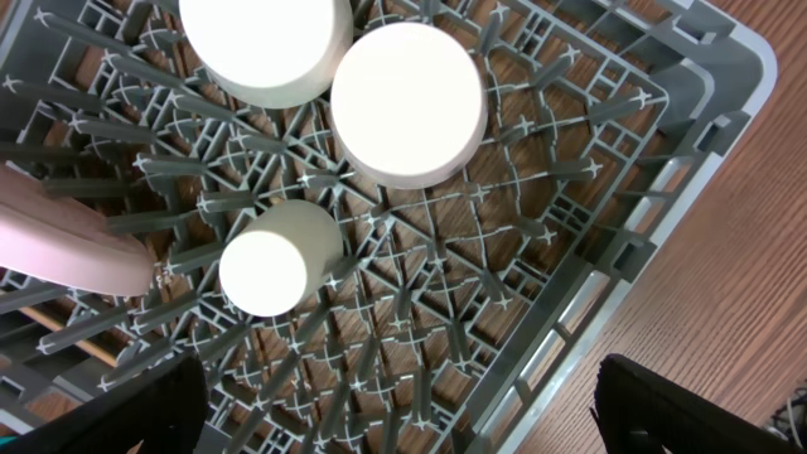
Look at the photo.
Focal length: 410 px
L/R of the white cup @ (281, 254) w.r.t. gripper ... Left
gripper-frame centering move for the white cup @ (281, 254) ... 7.5cm to the left, 5.2cm down
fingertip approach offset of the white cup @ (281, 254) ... 15.3cm
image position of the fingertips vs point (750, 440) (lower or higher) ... Higher
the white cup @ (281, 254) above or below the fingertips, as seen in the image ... Above
